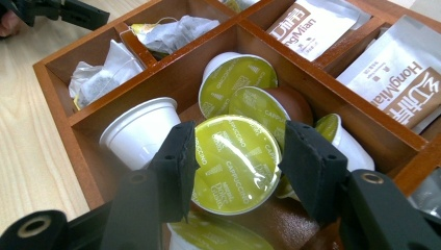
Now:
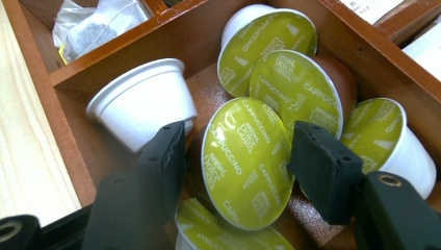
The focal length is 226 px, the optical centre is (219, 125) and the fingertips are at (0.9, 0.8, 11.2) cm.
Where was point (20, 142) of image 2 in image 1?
[37, 179]
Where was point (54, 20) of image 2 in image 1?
[70, 77]
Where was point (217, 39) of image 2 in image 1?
[199, 81]
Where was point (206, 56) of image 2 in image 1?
[192, 95]
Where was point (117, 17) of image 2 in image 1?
[119, 71]
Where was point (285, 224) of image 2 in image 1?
[263, 226]
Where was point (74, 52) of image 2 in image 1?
[86, 100]
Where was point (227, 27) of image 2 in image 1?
[205, 71]
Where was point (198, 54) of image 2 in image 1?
[185, 94]
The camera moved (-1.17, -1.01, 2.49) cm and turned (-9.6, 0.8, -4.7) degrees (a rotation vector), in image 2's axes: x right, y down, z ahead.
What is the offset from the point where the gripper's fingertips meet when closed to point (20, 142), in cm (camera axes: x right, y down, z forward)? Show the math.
Same point in image 1: (37, 179)
Lens distortion: small
Corrected for the turn = (37, 179) rotated by (9.6, -0.8, 4.7) degrees = (33, 126)
Shift in y = 126 - 142 = -16 px
Pixels from centre = 126 - 125 = 1 px
Depth = (focal length * move down - pixels from centre * move ahead) / shift = (226 * (-1.01) - 1 * 2.49) / (-16) = (-228.26 - 2.49) / (-16) = -230.75 / (-16) = 14.4 cm
Right of the camera = (x - centre x) * depth / focal length = (20 - 219) * 14.4 / 226 = -12.7 cm
Down from the camera = (y - centre y) * depth / focal length = (142 - 125) * 14.4 / 226 = 1.1 cm
Offset = (right, down, depth) - fingertips = (-12.7, 1.1, 14.4) - (0.9, 0.8, 11.2) = (-13.6, 0.3, 3.2) cm
Between the fingers? no
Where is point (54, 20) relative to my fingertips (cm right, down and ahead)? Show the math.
Same point in image 1: (70, 77)
Lens distortion: small
Corrected for the turn = (70, 77) rotated by (9.6, -0.8, 4.7) degrees = (63, 22)
Shift in x = 63 - 54 = 9 px, too small to triangulate
Depth by eye: about 13.5 cm
Right of the camera = (x - centre x) * depth / focal length = (54 - 219) * 13.5 / 226 = -9.9 cm
Down from the camera = (y - centre y) * depth / focal length = (20 - 125) * 13.5 / 226 = -6.3 cm
Offset = (right, down, depth) - fingertips = (-9.9, -6.3, 13.5) - (0.9, 0.8, 11.2) = (-10.8, -7.1, 2.3) cm
Between the fingers? no
